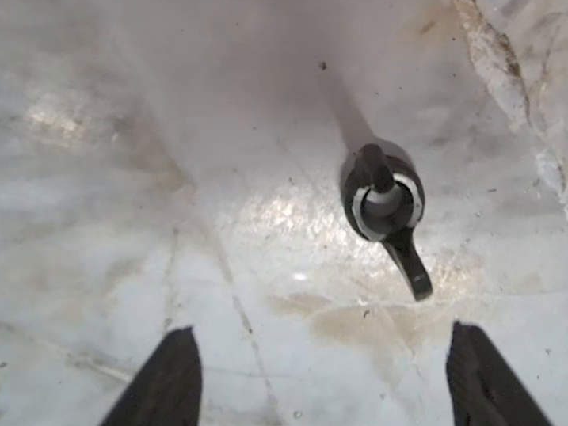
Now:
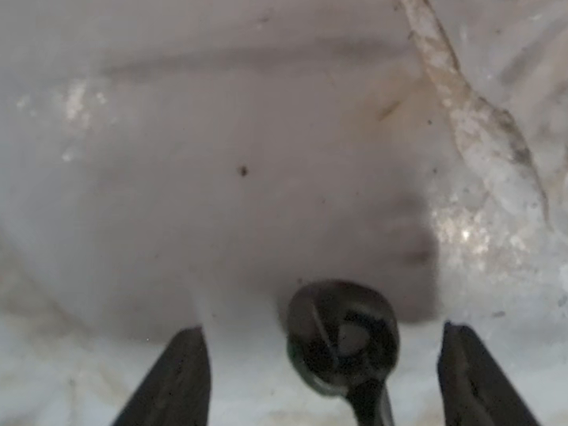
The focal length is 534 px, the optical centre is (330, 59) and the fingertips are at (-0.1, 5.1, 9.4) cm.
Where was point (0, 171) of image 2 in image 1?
[150, 53]
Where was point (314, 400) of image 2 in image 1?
[359, 246]
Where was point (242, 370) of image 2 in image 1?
[305, 225]
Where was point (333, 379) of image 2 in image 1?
[376, 228]
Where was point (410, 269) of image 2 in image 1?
[434, 150]
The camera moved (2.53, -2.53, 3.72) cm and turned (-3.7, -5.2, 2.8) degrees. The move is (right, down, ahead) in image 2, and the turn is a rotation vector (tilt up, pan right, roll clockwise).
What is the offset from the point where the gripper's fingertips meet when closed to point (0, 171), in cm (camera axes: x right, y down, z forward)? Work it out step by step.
In image 1: (150, 53)
Lens distortion: small
With the camera's turn undone = (150, 53) rotated by (3.7, 5.2, -2.8) degrees = (201, 26)
Parallax in x = 201 - 0 = 201 px
Pixels from centre = 201 - 330 = -129 px
Depth = (focal length · move right - pixels from centre · move ahead) / parallax = (534 · 2.53 - (-129) · 3.72) / 201 = (1351.02 - (-479.88)) / 201 = 1830.9 / 201 = 9.1 cm
Right of the camera = (x - centre x) · depth / focal length = (0 - 330) · 9.1 / 534 = -5.6 cm
Down from the camera = (y - centre y) · depth / focal length = (171 - 59) · 9.1 / 534 = 1.9 cm
From the fingertips = (right, down, depth) - fingertips = (-5.6, 1.9, 9.1) - (-0.1, 5.1, 9.4) = (-5.5, -3.2, -0.3) cm
Would the fingertips close on that exact spot? no
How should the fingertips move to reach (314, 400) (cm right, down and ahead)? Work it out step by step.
In image 1: (359, 246)
Lens distortion: small
With the camera's turn undone = (359, 246) rotated by (3.7, 5.2, -2.8) degrees = (415, 207)
Parallax in y = 207 - 400 = -193 px
Pixels from centre = 207 - 59 = 148 px
Depth = (focal length · move down - pixels from centre · move ahead) / parallax = (534 · (-2.53) - 148 · 3.72) / (-193) = (-1351.02 - 550.56) / (-193) = -1901.58 / (-193) = 9.9 cm
Right of the camera ≈ -0.3 cm
Down from the camera ≈ 5.9 cm
From the fingertips = (right, down, depth) - fingertips = (-0.3, 5.9, 9.9) - (-0.1, 5.1, 9.4) = (-0.2, 0.8, 0.5) cm
Would the fingertips close on that exact spot? yes
